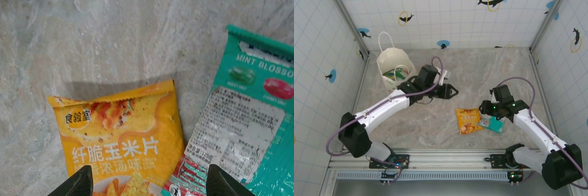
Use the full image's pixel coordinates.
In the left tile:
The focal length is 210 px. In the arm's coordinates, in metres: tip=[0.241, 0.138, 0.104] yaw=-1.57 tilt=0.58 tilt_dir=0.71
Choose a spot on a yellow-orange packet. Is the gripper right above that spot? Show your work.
Yellow-orange packet: pixel (126, 148)
Spot straight below the gripper: (185, 144)
Offset right in the picture ≈ -0.057 m
Offset up in the picture ≈ -0.011 m
Picture right, in the arm's axes = (cos(yaw), sin(yaw)) = (cos(-1.57), sin(-1.57)) = (0.001, -1.000)
Picture up, in the arm's axes = (-sin(yaw), cos(yaw)) = (1.000, 0.001)
Move = offset right × picture right + offset up × picture up = -0.057 × (0.001, -1.000) + (-0.011) × (1.000, 0.001) = (-0.011, 0.057) m
Goal = tip + move = (0.241, 0.138) + (-0.011, 0.057) = (0.230, 0.195) m
Length of the move = √((-0.011)² + 0.057²) = 0.058 m
Lined up (within 0.02 m)? 0.058 ≥ 0.02, so no
